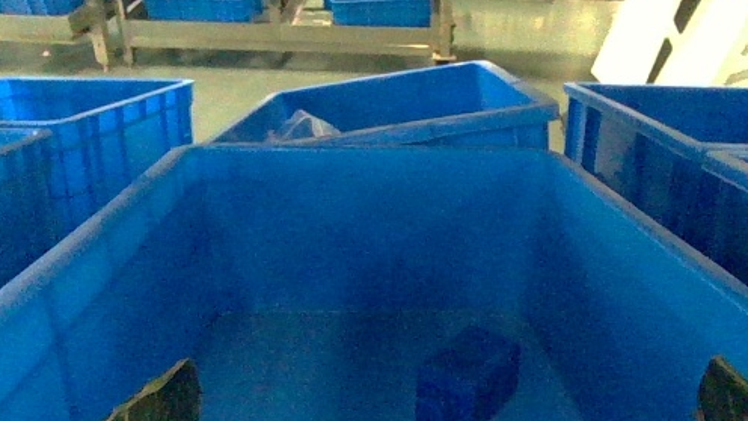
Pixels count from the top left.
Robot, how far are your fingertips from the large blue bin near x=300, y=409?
approximately 14.4 in
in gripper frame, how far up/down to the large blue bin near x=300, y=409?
down 10.0 in
